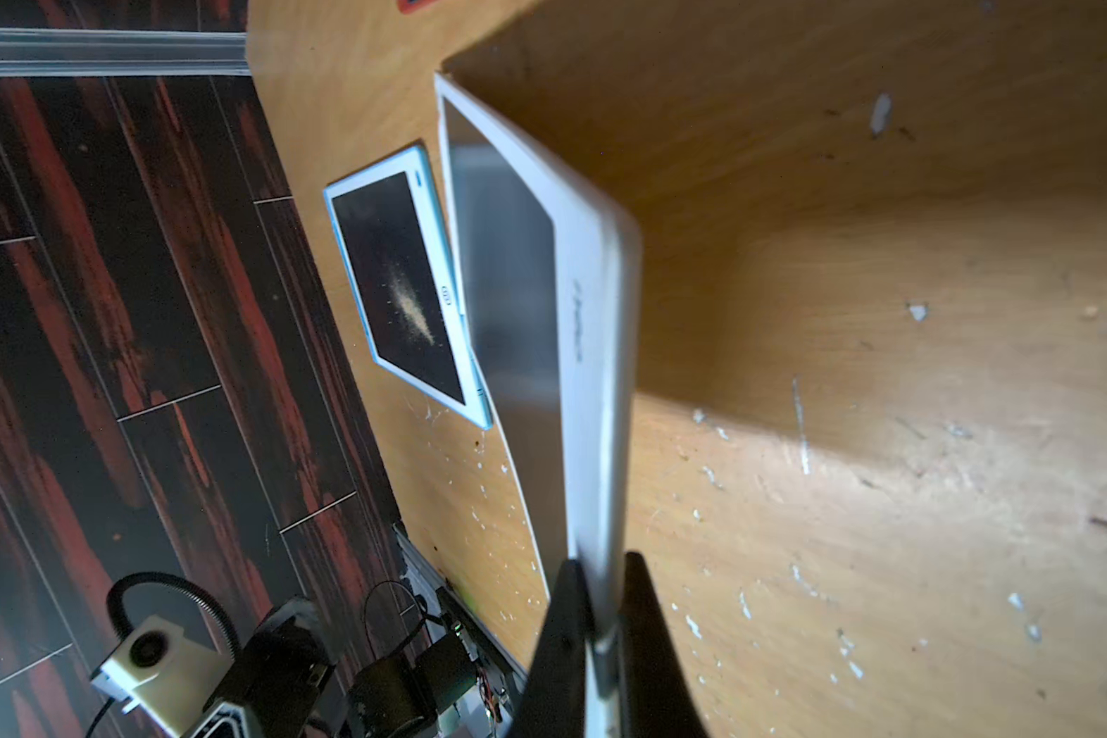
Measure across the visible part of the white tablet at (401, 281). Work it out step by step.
Physical size ~ 18.6 cm
Edges: (372, 165), (431, 395)
Apparent size = sqrt((431 - 372)**2 + (395 - 165)**2) = 237 px
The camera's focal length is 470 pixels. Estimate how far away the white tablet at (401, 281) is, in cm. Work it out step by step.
Distance from the camera = focal length * physical size / apparent size = 470 * 18.6 / 237 = 36.9 cm
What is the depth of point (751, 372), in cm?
15.7
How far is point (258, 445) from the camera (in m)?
0.705
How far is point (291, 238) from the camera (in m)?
0.732
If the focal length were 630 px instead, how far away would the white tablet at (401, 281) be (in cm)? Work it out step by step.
Distance from the camera = focal length * physical size / apparent size = 630 * 18.6 / 237 = 49.4 cm
